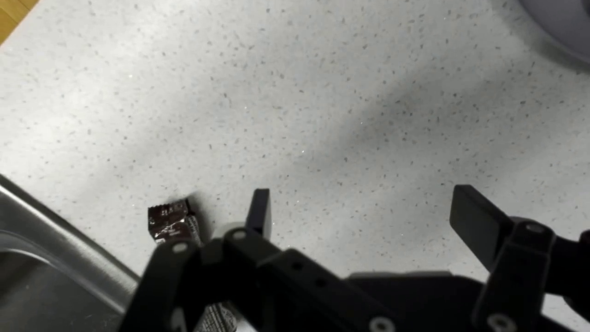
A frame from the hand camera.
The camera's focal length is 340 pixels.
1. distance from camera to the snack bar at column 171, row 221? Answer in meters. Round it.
Roughly 0.25 m from the viewpoint.
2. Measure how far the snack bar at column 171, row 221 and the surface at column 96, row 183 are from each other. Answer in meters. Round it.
roughly 0.07 m
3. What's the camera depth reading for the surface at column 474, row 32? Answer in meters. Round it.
0.22 m or so.
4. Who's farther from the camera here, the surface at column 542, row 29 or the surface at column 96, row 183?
The surface at column 96, row 183 is the farther one.
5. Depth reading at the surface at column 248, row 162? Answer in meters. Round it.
It's roughly 0.25 m from the lens.
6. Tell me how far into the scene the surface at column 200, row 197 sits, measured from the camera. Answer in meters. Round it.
Estimated at 0.26 m.
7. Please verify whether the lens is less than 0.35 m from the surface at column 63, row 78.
Yes
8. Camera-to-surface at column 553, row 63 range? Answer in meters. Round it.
Close to 0.23 m.
